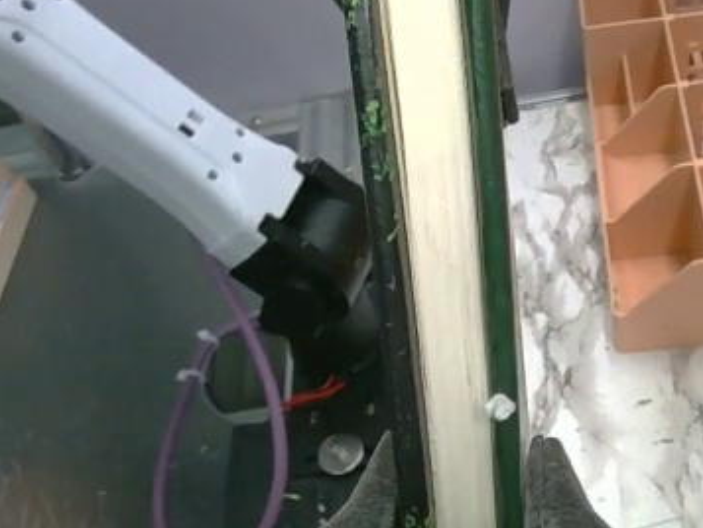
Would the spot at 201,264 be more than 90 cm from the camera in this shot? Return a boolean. False
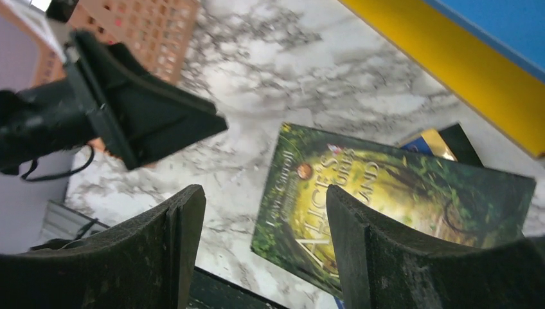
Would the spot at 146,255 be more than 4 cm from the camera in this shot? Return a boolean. True
